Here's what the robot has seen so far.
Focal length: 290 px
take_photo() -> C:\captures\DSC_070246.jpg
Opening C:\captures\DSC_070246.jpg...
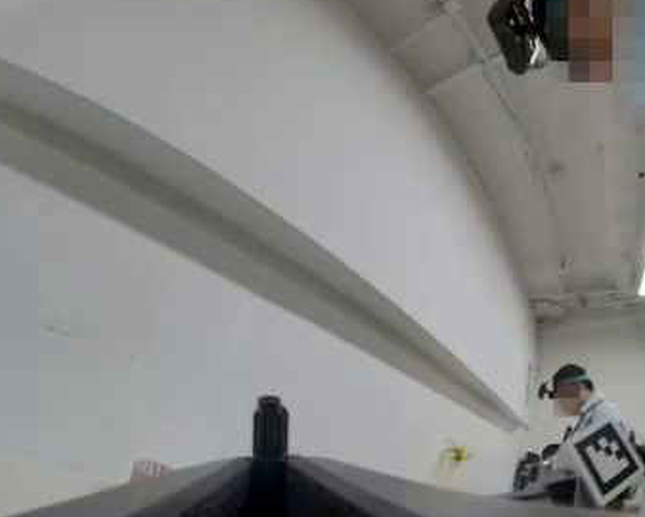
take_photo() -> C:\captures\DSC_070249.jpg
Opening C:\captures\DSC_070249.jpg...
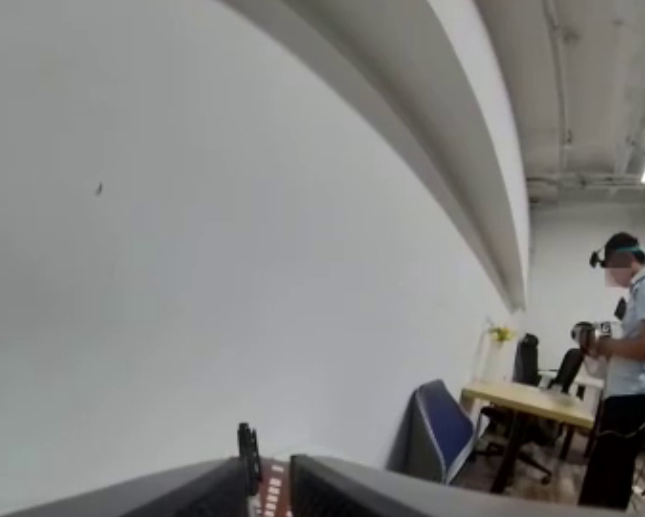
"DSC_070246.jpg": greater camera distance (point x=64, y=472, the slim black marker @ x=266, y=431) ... point x=64, y=472
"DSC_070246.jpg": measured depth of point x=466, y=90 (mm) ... 1836
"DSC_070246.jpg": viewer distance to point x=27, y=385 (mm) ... 346
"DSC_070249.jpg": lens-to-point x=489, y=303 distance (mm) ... 1674
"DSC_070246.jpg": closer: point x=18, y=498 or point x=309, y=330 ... point x=18, y=498
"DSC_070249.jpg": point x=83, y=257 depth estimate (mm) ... 187
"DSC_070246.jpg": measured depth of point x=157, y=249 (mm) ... 634
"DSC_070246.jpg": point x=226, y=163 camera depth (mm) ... 640
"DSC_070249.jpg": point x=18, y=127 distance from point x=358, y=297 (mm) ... 499
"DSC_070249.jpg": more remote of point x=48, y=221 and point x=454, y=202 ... point x=454, y=202
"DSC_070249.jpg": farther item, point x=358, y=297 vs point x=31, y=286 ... point x=358, y=297
